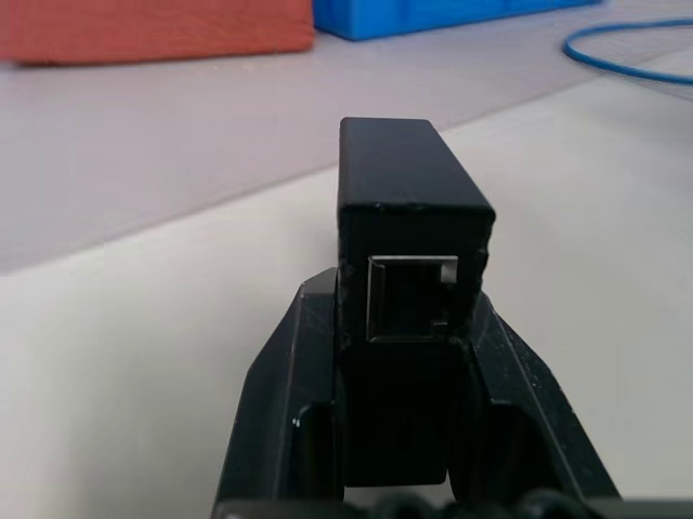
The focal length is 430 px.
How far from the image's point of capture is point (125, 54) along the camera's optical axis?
0.306m

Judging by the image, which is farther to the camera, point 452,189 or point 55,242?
point 55,242

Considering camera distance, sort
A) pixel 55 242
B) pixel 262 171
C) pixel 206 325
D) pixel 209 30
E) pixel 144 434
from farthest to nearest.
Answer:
pixel 209 30
pixel 262 171
pixel 55 242
pixel 206 325
pixel 144 434

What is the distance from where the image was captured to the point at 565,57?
31.2 cm

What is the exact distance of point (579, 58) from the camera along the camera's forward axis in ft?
0.987

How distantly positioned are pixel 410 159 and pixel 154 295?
96mm

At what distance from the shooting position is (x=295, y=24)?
31.4 centimetres

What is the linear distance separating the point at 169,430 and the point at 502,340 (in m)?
0.074

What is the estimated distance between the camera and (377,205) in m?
0.057

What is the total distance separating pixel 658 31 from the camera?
368mm

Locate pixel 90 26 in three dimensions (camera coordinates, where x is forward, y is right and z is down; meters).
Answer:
(0.294, -0.179, -0.165)

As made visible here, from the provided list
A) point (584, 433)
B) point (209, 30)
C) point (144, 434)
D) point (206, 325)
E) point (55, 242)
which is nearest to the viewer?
point (584, 433)

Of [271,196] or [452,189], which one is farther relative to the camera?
[271,196]

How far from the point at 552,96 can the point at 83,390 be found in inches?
10.69

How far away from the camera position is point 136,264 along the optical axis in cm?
14.3

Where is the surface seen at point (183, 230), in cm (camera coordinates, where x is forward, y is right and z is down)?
(15.8, -6.1, -1.1)

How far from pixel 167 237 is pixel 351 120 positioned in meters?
0.100

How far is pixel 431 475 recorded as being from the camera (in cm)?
7.2

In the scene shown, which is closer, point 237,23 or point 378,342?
point 378,342

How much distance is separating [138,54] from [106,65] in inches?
1.34

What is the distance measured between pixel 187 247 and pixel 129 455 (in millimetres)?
76

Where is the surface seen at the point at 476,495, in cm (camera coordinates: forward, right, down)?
(6.3, 1.9, 3.5)

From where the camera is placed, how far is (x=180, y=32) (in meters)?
0.303
